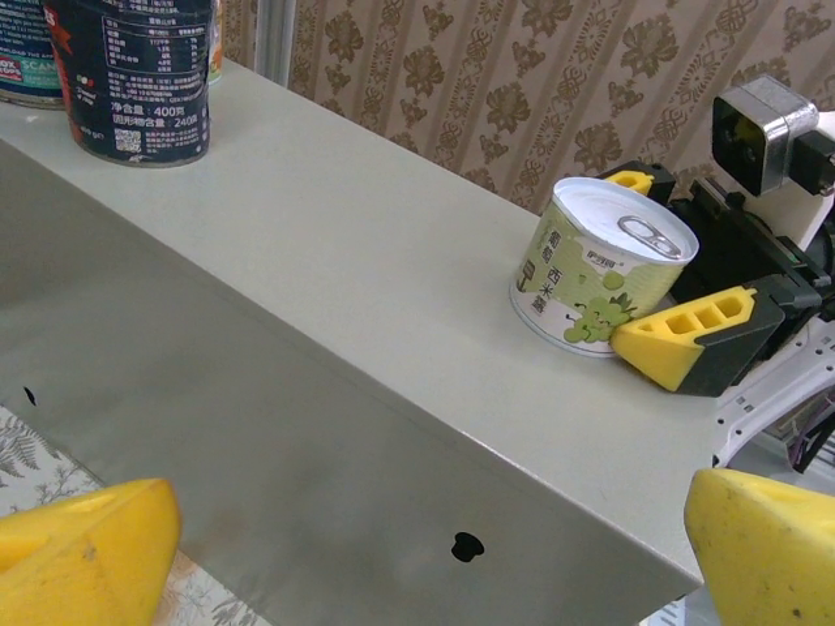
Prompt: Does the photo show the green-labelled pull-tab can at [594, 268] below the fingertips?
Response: no

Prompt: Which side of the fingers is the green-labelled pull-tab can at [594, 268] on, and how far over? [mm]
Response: 76 millimetres to the right

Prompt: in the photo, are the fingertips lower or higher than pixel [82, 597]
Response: higher

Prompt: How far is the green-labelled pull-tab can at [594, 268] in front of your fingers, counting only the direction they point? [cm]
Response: 14.9 centimetres

